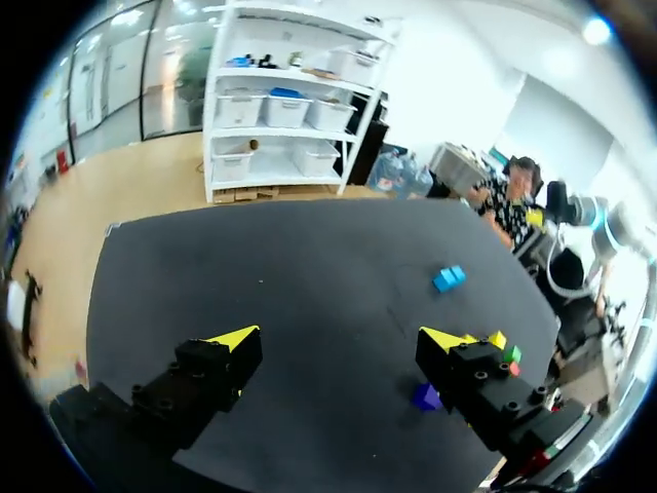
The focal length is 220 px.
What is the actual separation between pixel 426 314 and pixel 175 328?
0.390 metres

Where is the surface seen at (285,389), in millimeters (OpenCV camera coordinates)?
(-62, 164, 212)

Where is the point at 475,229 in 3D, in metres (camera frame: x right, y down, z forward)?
(0.497, -0.078, 0.668)

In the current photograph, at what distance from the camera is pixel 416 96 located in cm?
176.1

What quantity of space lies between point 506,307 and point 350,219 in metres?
0.467

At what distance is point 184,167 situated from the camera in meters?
1.529

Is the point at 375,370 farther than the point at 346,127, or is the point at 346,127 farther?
the point at 346,127

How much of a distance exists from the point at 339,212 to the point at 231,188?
4.256 feet

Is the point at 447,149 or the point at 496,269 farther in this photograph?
the point at 447,149

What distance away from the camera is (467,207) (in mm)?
792

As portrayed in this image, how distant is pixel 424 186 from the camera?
1909 mm

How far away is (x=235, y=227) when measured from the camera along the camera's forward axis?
350mm

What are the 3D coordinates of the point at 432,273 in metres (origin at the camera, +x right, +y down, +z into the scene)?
(0.199, 0.048, 0.425)

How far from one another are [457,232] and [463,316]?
0.318 metres

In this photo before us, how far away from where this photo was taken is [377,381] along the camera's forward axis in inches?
9.71

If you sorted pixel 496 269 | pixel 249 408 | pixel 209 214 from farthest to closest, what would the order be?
pixel 496 269 > pixel 209 214 > pixel 249 408

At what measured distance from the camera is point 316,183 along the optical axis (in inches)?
65.42

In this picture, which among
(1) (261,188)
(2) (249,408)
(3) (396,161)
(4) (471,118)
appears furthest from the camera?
(4) (471,118)

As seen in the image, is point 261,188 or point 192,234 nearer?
point 192,234

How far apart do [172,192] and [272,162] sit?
86.7 centimetres

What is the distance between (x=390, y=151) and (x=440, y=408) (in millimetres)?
2183

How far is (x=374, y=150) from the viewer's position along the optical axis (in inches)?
70.69

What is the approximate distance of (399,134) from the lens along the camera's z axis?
2112mm
